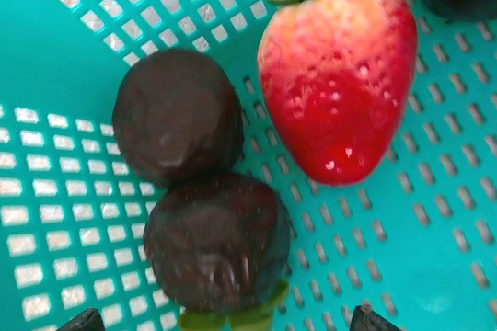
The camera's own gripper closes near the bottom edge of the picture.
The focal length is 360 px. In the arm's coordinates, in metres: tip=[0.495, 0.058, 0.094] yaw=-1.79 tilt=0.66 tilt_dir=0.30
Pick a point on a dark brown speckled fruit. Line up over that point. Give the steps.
Dark brown speckled fruit: at (218, 239)
Where the gripper would land: (269, 299)
Gap right in the picture ≈ -0.013 m
Gap up in the picture ≈ 0.023 m
Picture right, in the arm's axes = (cos(yaw), sin(yaw)) = (cos(-1.79), sin(-1.79)) = (-0.217, -0.976)
Picture up, in the arm's axes = (-sin(yaw), cos(yaw)) = (0.976, -0.217)
Move = gap right * picture right + gap up * picture up = -0.013 * (-0.217, -0.976) + 0.023 * (0.976, -0.217) = (0.025, 0.008) m
Target = tip + move = (0.495, 0.058) + (0.025, 0.008) = (0.520, 0.066) m
Distance to move = sqrt(0.025^2 + 0.008^2) = 0.026 m
Lined up already (within 0.02 m)? 0.026 >= 0.02, so no
